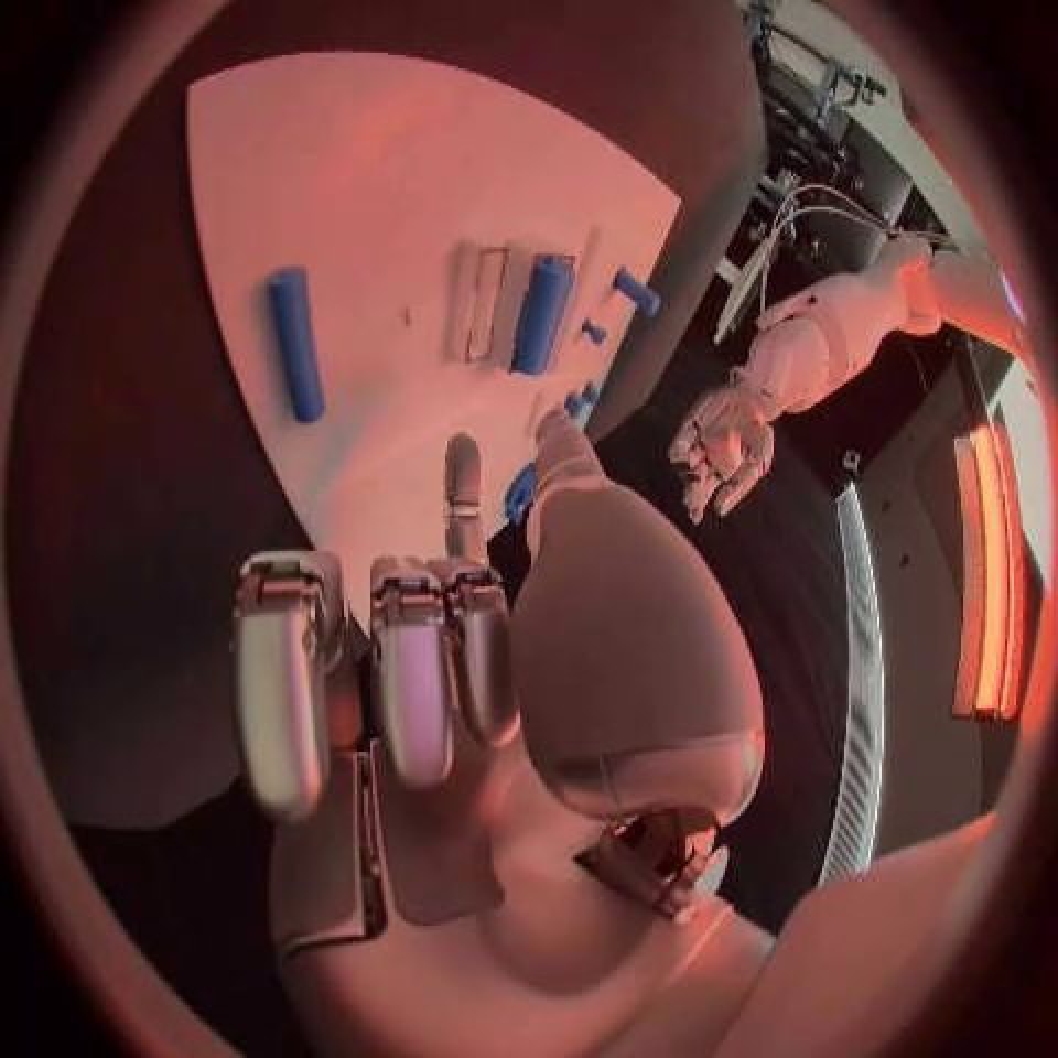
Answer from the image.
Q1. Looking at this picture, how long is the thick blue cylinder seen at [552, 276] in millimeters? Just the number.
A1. 60

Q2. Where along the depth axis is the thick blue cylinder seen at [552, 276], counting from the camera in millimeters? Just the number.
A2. 137

